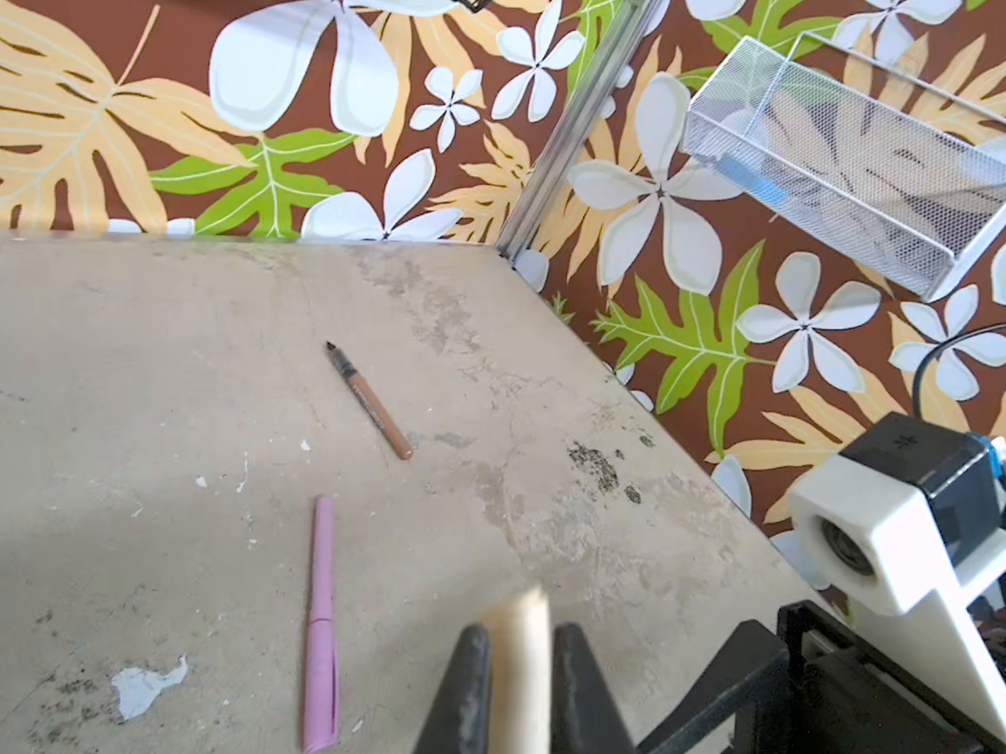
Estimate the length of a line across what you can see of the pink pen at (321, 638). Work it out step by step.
Actual size ≈ 13.2 cm
Opposite edges: (321, 496), (321, 749)
Size in the image = 749 - 496 = 253 px
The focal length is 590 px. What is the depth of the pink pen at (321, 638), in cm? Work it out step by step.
Depth = focal length * actual size / size in the image = 590 * 13.2 / 253 = 30.8 cm
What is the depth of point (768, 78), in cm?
64.1
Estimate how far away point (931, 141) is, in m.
0.559
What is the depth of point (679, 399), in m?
0.752
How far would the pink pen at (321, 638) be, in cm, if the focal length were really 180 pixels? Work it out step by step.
Depth = focal length * actual size / size in the image = 180 * 13.2 / 253 = 9.4 cm
